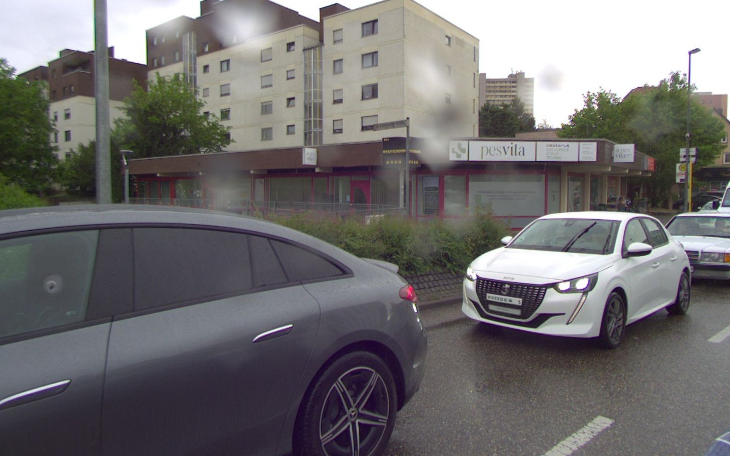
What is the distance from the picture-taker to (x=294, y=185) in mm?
27296

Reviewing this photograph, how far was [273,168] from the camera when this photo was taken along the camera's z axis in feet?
91.8

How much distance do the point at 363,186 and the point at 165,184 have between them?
18993mm

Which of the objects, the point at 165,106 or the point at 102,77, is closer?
the point at 102,77

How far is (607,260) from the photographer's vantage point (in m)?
5.37

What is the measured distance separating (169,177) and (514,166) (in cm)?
2463

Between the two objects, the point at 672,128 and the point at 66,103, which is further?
the point at 66,103

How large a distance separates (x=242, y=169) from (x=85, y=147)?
3858 cm

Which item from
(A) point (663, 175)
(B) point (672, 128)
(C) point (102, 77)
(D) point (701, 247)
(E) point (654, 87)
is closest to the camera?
(C) point (102, 77)

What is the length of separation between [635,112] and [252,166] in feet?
112

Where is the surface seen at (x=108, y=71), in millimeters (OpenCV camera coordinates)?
(-3153, -1848, 5699)

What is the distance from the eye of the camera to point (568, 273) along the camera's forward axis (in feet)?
16.9

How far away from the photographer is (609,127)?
41.8 meters

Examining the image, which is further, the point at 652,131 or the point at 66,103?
the point at 66,103

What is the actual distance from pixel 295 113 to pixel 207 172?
18726mm

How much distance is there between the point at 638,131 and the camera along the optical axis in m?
42.2

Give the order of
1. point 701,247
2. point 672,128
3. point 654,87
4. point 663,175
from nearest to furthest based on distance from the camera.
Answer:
point 701,247
point 663,175
point 672,128
point 654,87

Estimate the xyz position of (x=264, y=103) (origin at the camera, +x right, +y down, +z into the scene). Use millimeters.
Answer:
(-10745, -12871, 50346)

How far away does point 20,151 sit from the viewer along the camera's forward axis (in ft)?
121

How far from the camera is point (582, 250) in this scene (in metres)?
5.85

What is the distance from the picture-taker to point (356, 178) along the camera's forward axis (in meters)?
26.9

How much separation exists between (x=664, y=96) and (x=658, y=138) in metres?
3.44

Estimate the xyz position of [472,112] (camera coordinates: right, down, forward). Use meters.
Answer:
(11.40, -11.84, 50.92)
